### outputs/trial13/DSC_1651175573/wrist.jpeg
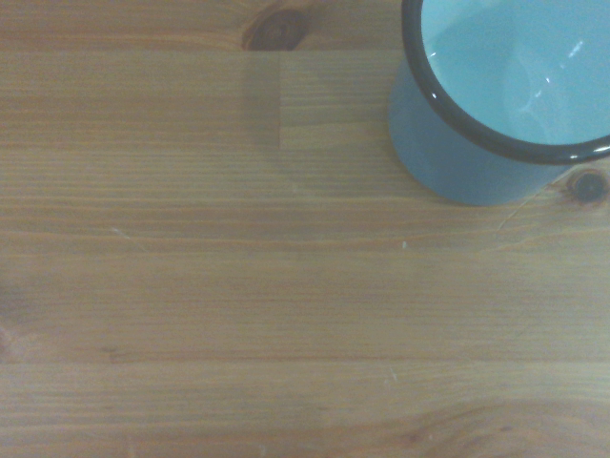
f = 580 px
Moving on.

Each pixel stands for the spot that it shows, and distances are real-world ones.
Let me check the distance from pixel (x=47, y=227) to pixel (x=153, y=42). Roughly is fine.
95 millimetres
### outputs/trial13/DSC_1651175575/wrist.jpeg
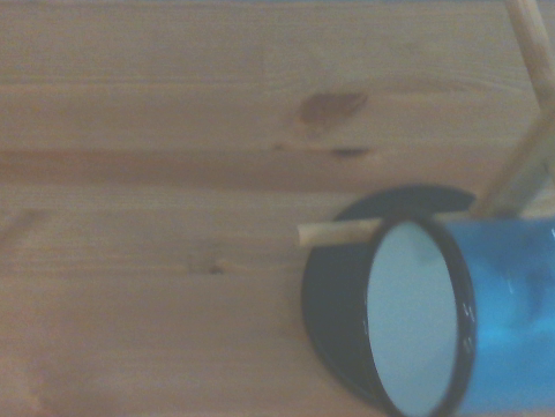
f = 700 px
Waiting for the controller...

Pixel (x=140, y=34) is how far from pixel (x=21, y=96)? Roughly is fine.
96 millimetres
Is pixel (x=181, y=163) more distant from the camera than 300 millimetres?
yep
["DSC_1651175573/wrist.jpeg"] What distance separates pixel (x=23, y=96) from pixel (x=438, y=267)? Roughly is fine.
198 millimetres
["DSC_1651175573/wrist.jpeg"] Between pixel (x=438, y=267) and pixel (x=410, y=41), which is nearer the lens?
pixel (x=410, y=41)
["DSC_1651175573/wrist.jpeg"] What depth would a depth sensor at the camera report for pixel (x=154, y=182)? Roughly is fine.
253 millimetres
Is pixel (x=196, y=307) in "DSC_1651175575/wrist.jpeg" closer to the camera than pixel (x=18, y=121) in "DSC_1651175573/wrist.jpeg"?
nope
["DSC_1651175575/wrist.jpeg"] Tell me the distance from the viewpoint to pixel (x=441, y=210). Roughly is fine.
447 millimetres
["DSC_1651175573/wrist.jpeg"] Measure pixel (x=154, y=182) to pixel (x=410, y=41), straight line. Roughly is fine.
127 millimetres
